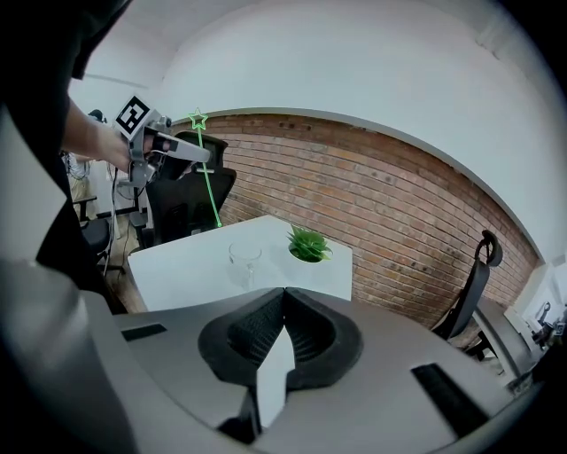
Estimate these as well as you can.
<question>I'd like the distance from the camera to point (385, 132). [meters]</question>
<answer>about 0.524 m</answer>
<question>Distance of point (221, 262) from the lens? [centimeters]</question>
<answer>about 39.3 cm</answer>
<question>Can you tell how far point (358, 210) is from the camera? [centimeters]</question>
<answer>about 73.5 cm</answer>
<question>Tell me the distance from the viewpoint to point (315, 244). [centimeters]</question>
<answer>about 37.3 cm</answer>
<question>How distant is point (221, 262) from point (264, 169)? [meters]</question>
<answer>about 0.724 m</answer>
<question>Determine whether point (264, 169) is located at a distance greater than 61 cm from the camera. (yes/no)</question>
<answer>yes</answer>
